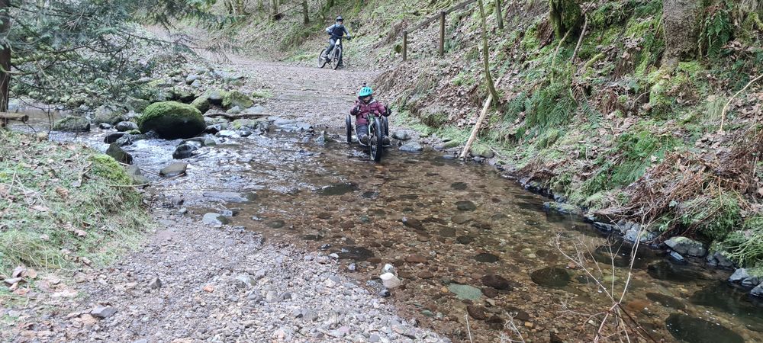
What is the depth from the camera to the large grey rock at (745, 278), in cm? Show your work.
Edges: (732, 273), (762, 281)
Actual size across the view ~ 29.5 cm
Size in pixels = sqrt((762 - 732)**2 + (281 - 273)**2) = 31 px
Focal length ~ 450 px
Distance from the camera = focal length * actual size / size in pixels = 450 * 29.5 / 31 = 428.2 cm
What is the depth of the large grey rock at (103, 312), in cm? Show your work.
Edges: (90, 312), (117, 311)
Actual size across the view ~ 18.9 cm
Size in pixels = sqrt((117 - 90)**2 + (312 - 311)**2) = 27 px
Distance from the camera = focal length * actual size / size in pixels = 450 * 18.9 / 27 = 315.0 cm
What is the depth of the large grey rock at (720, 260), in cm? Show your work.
Edges: (706, 259), (733, 263)
Actual size across the view ~ 27.9 cm
Size in pixels = sqrt((733 - 706)**2 + (263 - 259)**2) = 27 px
Distance from the camera = focal length * actual size / size in pixels = 450 * 27.9 / 27 = 465.0 cm
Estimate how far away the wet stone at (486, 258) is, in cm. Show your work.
Edges: (474, 256), (499, 258)
Actual size across the view ~ 27.0 cm
Size in pixels = sqrt((499 - 474)**2 + (258 - 256)**2) = 25 px
Distance from the camera = focal length * actual size / size in pixels = 450 * 27.0 / 25 = 486.0 cm
